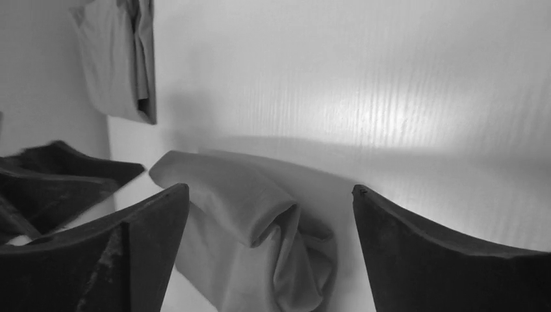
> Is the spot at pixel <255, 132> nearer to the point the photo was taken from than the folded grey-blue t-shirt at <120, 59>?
yes
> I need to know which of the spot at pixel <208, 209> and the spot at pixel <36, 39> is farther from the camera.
spot at pixel <36, 39>
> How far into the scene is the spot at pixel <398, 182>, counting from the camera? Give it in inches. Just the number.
7.7
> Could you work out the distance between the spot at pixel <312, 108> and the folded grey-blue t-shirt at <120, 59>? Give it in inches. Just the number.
14.9
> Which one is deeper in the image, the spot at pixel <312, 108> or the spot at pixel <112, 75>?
spot at pixel <112, 75>
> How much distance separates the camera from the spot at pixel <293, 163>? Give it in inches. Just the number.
10.3
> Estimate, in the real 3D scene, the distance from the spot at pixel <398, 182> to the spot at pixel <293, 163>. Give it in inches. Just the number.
3.8
